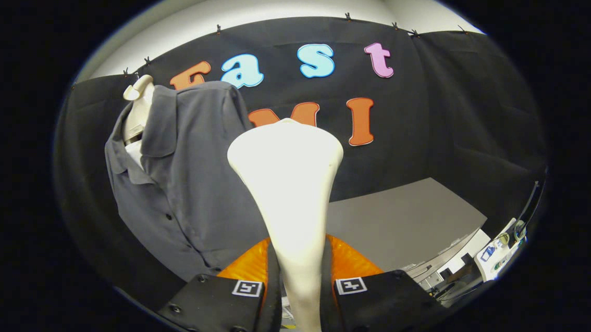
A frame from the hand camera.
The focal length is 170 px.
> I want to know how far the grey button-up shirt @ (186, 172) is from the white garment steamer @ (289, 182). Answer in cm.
The actual distance between the grey button-up shirt @ (186, 172) and the white garment steamer @ (289, 182) is close to 21.5 centimetres.
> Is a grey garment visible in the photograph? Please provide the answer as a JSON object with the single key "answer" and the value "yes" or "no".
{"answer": "yes"}
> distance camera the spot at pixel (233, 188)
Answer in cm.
The spot at pixel (233, 188) appears at a camera distance of 26.8 centimetres.
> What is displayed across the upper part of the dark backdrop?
Large colourful letters are displayed there.
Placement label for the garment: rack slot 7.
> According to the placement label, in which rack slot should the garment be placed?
The garment should be placed in rack slot 7.
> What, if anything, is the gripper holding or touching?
The gripper is holding a white object with a slim body and a wide, rounded head.
